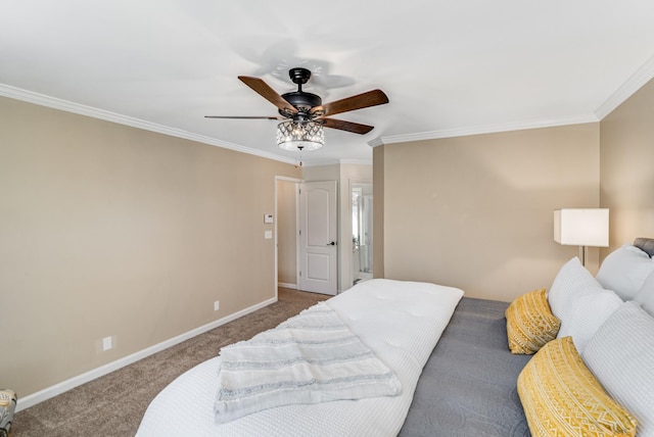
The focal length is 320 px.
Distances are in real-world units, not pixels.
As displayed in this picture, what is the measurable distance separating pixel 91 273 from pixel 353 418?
9.15ft

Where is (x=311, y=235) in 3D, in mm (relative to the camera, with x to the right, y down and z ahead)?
(-280, 298, 5641)

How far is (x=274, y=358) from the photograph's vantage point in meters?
1.40

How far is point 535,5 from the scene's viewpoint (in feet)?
4.78

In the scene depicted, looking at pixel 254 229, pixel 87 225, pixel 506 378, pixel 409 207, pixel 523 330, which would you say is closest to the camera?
pixel 506 378

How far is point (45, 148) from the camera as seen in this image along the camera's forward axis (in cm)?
254

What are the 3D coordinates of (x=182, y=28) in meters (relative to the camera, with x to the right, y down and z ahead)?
(-0.73, -0.96, 1.60)

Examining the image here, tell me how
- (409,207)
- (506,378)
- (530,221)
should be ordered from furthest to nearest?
(409,207), (530,221), (506,378)

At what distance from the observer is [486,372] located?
145 cm

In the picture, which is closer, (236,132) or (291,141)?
(291,141)

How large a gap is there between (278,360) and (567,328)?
4.34ft

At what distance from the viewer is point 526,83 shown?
232 cm

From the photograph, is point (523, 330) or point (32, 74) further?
point (32, 74)

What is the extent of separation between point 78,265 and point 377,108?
9.59 ft

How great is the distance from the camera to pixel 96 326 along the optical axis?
2844 millimetres

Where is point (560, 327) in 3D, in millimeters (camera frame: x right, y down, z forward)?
(1149, 535, 1568)

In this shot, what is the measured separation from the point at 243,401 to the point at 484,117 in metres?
3.20

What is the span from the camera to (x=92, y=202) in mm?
2816

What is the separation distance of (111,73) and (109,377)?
254cm

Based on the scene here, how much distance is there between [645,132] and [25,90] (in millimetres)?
4493

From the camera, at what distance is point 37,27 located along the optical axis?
158 centimetres

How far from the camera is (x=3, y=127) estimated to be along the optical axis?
7.64 ft
